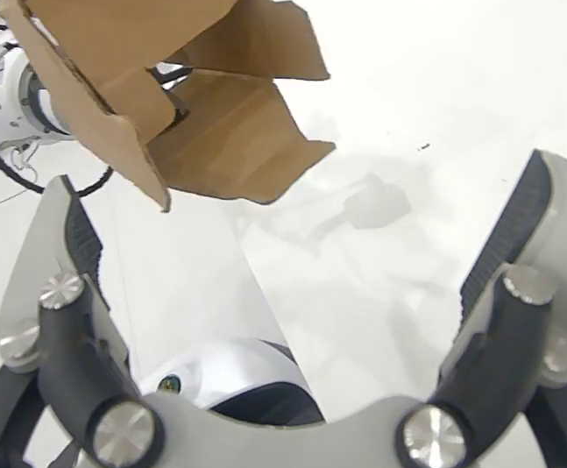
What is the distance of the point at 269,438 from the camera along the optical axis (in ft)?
0.212

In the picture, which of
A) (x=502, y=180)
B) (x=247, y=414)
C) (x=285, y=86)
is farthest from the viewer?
(x=247, y=414)

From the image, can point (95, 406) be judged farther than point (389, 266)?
No

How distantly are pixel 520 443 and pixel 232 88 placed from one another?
27.8cm

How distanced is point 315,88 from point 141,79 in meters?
0.387

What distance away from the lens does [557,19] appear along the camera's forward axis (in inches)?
14.34

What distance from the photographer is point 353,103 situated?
0.454 metres

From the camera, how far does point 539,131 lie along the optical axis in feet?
1.118

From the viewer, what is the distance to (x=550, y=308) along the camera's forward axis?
0.243 ft

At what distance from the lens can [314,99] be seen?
19.23 inches

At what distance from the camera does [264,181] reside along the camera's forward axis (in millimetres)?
170

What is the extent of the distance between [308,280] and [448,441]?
0.343 metres

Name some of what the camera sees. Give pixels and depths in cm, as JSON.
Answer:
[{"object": "carton", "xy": [156, 35], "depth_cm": 13.8}]

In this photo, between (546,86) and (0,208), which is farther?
(0,208)

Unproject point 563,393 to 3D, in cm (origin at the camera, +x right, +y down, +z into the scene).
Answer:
(5.2, 2.9, 8.3)

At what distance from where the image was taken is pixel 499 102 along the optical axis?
14.47 inches

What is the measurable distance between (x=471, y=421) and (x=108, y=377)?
0.187 ft

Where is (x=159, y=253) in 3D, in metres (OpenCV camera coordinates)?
(-0.443, 0.072, 1.593)
